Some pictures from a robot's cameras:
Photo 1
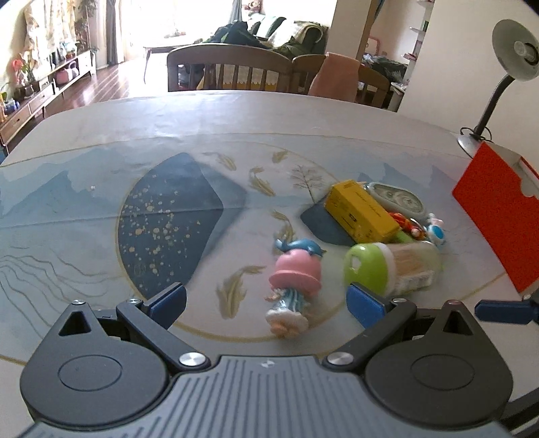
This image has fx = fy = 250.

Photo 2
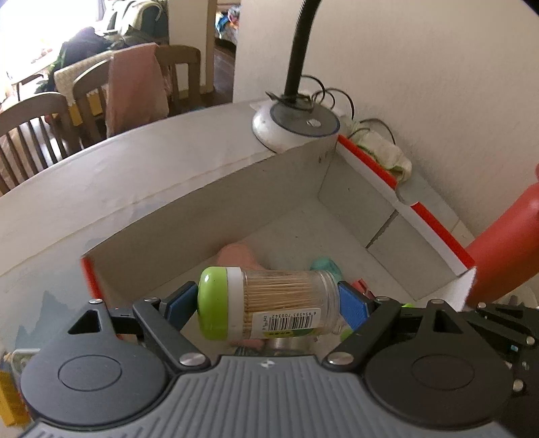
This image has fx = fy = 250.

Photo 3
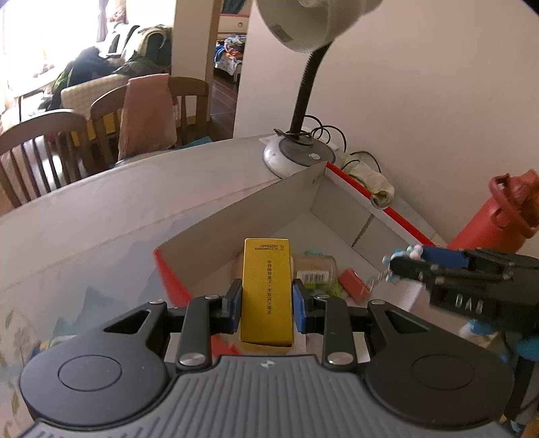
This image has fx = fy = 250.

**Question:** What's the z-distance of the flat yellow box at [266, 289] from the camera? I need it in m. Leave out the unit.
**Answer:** 0.132

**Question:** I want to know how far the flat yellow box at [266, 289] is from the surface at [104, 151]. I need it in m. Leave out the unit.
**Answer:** 0.891

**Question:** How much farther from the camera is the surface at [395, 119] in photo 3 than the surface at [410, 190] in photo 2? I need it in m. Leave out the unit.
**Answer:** 0.133

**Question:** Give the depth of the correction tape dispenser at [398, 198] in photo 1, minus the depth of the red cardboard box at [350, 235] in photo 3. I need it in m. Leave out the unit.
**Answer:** -0.127

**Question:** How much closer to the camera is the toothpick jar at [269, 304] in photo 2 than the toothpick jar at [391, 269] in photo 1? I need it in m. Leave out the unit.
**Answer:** 0.040

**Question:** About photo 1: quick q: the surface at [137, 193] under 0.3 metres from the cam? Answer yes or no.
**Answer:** yes

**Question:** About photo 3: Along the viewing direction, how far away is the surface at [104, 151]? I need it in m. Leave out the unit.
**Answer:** 0.741

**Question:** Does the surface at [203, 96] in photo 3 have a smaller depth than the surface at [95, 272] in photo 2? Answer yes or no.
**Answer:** no

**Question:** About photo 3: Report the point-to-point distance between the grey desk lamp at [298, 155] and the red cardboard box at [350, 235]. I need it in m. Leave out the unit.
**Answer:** 0.206

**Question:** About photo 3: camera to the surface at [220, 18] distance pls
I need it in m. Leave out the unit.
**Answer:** 3.320

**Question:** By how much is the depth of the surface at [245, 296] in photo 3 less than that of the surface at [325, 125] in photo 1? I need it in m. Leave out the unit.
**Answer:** 0.265

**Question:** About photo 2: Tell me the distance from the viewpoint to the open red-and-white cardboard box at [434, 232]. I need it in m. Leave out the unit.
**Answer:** 0.207

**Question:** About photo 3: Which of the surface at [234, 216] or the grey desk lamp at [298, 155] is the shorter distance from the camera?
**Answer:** surface at [234, 216]

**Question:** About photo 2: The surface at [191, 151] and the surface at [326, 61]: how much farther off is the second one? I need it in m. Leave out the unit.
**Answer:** 0.166

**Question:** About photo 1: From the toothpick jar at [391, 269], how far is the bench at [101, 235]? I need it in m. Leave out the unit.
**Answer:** 0.240

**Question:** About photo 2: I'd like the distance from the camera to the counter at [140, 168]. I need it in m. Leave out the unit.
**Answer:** 0.341

